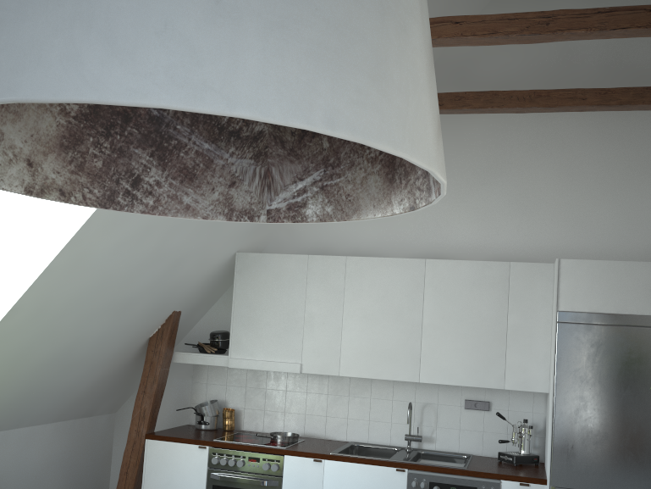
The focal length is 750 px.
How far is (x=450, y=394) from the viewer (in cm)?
582

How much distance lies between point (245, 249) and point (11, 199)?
2206mm

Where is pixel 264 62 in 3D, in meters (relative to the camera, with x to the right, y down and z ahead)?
(-0.06, -0.17, 0.70)

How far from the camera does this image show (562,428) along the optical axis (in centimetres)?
486

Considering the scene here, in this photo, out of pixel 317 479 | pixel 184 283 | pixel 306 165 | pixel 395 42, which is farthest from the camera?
pixel 184 283

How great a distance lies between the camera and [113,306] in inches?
197

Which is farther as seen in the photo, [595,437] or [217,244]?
[217,244]

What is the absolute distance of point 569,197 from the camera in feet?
19.0

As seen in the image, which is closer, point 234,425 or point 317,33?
point 317,33

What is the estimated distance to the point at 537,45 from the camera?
602 cm

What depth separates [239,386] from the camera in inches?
247

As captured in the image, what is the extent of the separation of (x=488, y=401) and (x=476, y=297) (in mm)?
892

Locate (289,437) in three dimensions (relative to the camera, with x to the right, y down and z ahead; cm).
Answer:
(-28, 148, 568)

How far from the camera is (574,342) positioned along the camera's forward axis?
4.92 meters

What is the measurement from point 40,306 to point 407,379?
262cm

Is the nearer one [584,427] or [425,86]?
[425,86]

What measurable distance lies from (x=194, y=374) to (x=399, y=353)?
1.91 meters

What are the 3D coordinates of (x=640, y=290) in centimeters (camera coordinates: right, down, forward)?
(202, 30, 488)

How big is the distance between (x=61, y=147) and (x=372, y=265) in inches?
177

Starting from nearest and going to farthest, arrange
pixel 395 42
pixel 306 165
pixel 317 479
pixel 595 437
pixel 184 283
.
pixel 395 42, pixel 306 165, pixel 595 437, pixel 317 479, pixel 184 283

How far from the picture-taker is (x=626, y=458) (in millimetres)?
4743

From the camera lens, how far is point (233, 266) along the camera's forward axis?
612 cm

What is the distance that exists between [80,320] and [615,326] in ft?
11.3
